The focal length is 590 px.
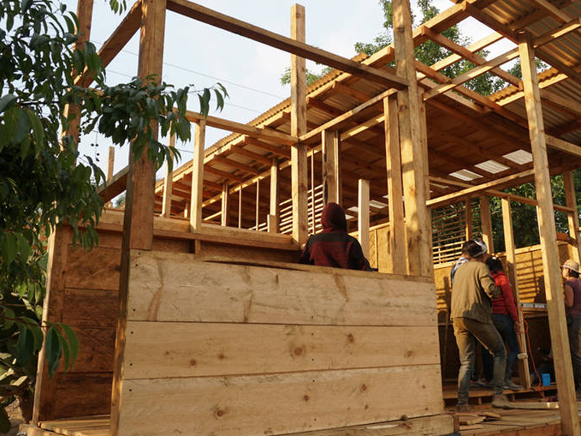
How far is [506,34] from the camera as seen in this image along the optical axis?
639cm

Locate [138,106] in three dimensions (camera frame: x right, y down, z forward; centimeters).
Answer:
(-81, -60, 320)

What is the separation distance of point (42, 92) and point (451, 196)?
6.32 meters

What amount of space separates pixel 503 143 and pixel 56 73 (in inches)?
298

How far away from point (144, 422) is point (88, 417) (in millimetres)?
2202

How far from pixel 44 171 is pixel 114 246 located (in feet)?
7.39

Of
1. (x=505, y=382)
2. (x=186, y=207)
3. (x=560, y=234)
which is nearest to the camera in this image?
(x=505, y=382)

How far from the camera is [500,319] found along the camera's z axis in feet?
22.8

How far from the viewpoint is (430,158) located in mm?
9867

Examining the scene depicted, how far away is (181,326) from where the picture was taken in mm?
3223

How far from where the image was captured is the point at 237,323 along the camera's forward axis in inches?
134

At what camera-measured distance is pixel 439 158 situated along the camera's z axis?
9.78 m

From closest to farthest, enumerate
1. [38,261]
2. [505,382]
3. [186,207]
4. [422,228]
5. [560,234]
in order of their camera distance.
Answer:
[422,228] < [38,261] < [505,382] < [560,234] < [186,207]

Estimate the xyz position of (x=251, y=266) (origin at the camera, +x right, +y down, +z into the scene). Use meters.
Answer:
(-0.22, 0.29, 3.53)

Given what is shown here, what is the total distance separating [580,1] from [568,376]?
12.7 ft

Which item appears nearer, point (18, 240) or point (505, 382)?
point (18, 240)

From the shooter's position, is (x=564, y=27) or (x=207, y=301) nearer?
(x=207, y=301)

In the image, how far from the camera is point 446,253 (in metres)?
10.8

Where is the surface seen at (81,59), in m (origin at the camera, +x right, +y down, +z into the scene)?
(-1.04, -0.80, 3.02)

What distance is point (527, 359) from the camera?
8071mm

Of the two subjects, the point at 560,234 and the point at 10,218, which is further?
the point at 560,234

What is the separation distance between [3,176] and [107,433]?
1565mm

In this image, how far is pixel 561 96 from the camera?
7.81 metres
